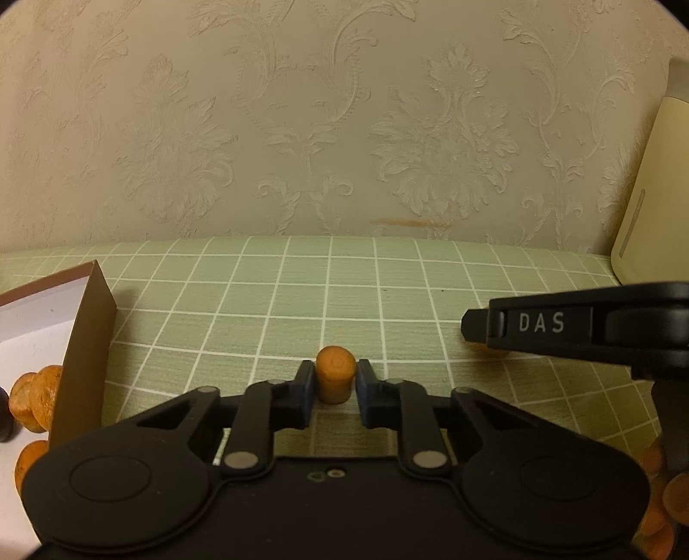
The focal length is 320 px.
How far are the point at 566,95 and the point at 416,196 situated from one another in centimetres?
19.4

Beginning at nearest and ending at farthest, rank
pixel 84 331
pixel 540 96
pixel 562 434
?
pixel 562 434 < pixel 84 331 < pixel 540 96

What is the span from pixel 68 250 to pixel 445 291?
0.394m

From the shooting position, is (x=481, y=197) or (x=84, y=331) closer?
(x=84, y=331)

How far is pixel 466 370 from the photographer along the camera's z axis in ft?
0.562

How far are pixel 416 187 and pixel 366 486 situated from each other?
27.0cm

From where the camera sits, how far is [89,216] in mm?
291

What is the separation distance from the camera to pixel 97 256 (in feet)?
0.844

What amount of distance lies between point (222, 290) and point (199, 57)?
20.5 centimetres

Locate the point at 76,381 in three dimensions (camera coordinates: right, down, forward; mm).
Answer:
(-135, 46, 119)

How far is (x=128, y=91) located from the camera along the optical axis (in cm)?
21.2

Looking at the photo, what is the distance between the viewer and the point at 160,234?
0.310 m

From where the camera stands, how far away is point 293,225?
0.305 m

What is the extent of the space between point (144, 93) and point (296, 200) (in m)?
0.189

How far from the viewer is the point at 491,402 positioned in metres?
0.085

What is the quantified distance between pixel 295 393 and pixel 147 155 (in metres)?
0.286

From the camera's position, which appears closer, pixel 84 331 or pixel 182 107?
pixel 84 331

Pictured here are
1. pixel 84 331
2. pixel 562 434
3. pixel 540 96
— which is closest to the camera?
pixel 562 434

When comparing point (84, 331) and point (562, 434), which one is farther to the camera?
point (84, 331)

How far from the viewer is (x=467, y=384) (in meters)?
0.163

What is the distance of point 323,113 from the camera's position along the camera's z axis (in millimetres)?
240

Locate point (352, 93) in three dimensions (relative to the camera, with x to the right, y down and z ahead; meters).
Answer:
(0.011, -0.164, 0.228)

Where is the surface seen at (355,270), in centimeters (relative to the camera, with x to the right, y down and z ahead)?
(1.3, -1.6, 24.3)
